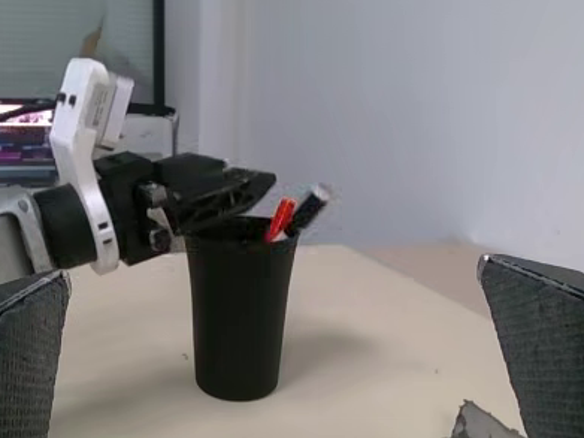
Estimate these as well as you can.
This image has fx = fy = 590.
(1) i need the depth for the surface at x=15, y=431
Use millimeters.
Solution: Roughly 70 mm from the viewpoint.
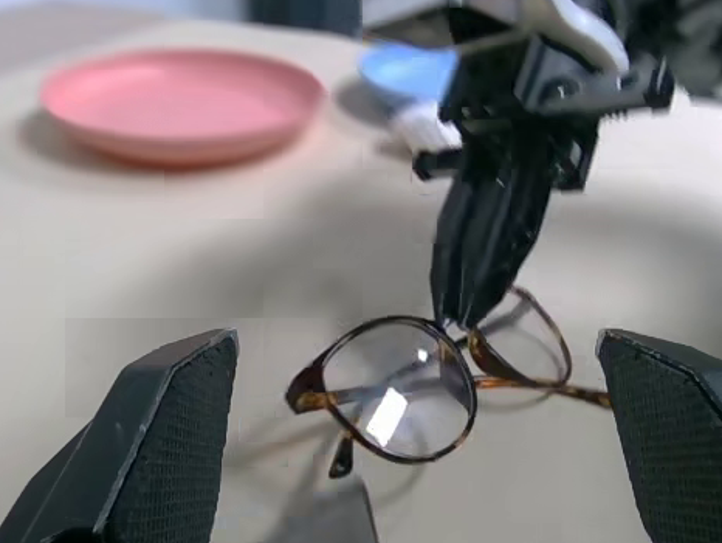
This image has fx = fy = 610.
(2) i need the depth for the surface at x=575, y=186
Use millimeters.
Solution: Roughly 222 mm from the viewpoint.
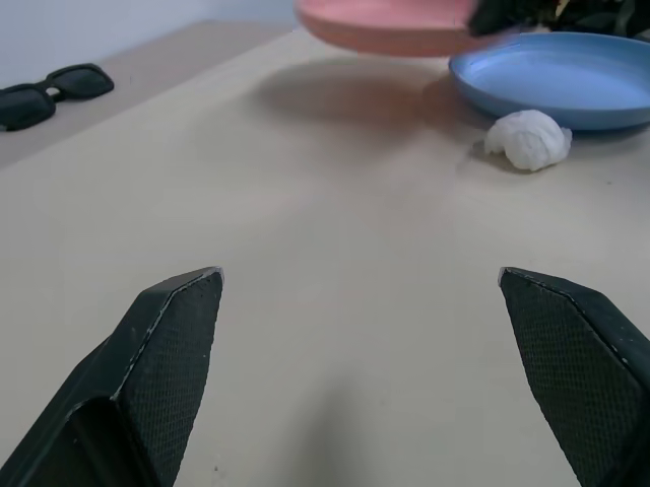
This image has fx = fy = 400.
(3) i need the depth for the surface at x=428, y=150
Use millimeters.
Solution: Roughly 293 mm from the viewpoint.
